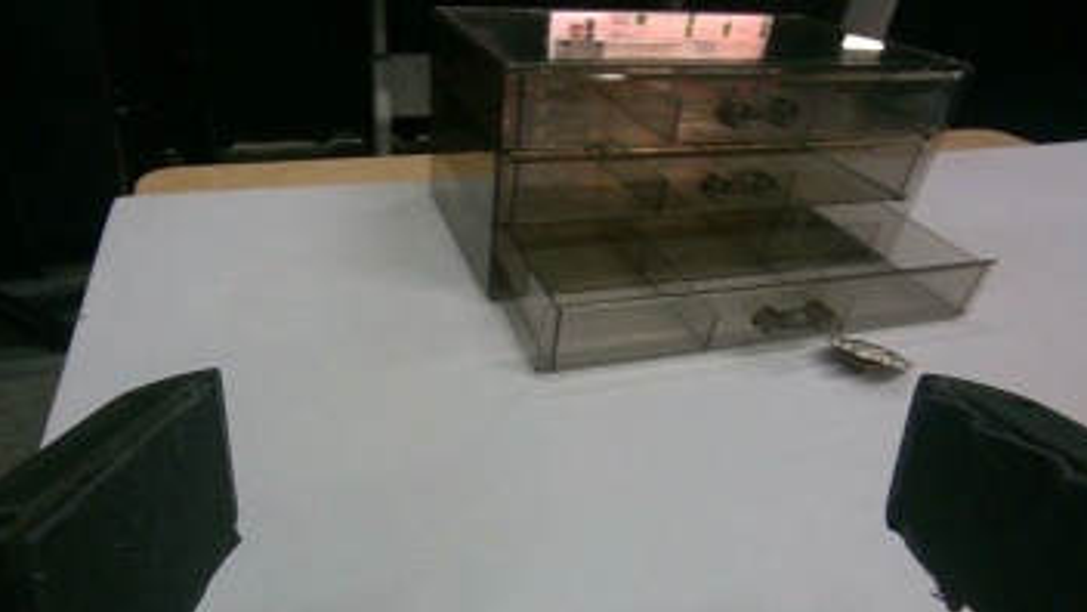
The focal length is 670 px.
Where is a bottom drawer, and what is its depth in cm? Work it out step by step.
Pixel: (612, 282)
Edge pixels: (500, 300), (987, 269)
Size in pixels = sqrt((987 - 500)^2 + (300 - 269)^2) = 488 px
Actual size ≈ 23.0 cm
Distance from the camera = focal length * actual size / size in pixels = 670 * 23.0 / 488 = 31.6 cm
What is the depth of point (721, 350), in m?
0.300
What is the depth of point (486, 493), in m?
0.227
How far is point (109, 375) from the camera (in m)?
0.265
